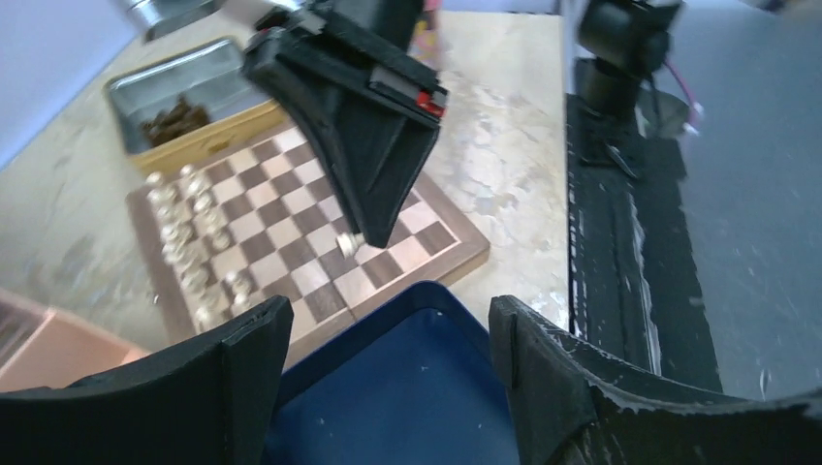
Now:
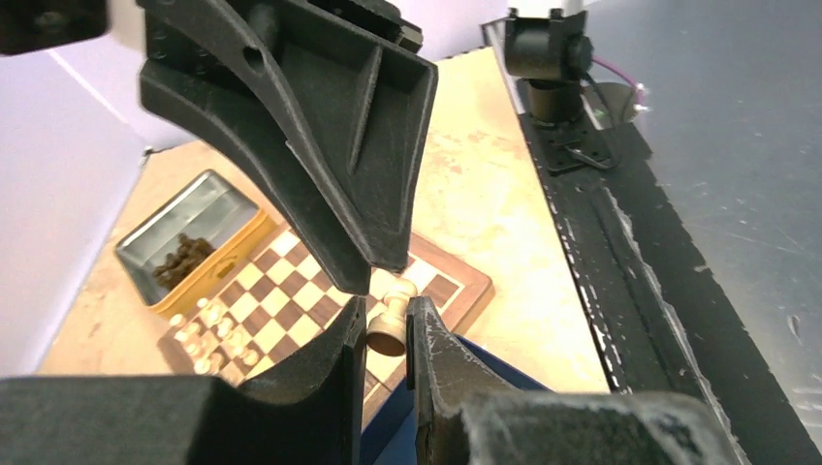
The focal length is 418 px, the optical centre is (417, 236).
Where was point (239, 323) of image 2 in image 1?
[219, 203]
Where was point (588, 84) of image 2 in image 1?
[648, 88]
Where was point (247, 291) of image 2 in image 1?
[236, 174]
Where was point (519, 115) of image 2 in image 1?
[566, 95]
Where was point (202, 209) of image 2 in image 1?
[209, 77]
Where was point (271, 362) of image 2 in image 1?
[241, 255]
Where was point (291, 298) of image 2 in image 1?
[280, 197]
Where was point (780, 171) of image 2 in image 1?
[803, 236]
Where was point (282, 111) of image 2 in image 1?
moved
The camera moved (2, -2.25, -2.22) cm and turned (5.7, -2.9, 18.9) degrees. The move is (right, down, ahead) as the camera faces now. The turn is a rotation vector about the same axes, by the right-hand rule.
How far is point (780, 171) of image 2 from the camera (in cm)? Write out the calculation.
Match in image 1: (803, 236)
Lens distortion: small
Corrected for the turn = (803, 236) rotated by (-5.7, 2.9, -18.9) degrees = (824, 144)
Shift in x = 824 - 780 = 44 px
Pixels from centre = 824 - 417 = 407 px
Depth = (focal length * move right - pixels from centre * move ahead) / shift = (418 * 2 - 407 * (-2.22)) / 44 = (836 - (-903.54)) / 44 = 1739.54 / 44 = 39.5 cm
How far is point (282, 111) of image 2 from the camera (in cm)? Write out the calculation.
Match in image 1: it moved, so can't triangulate
Estimated depth ~ 13.5 cm
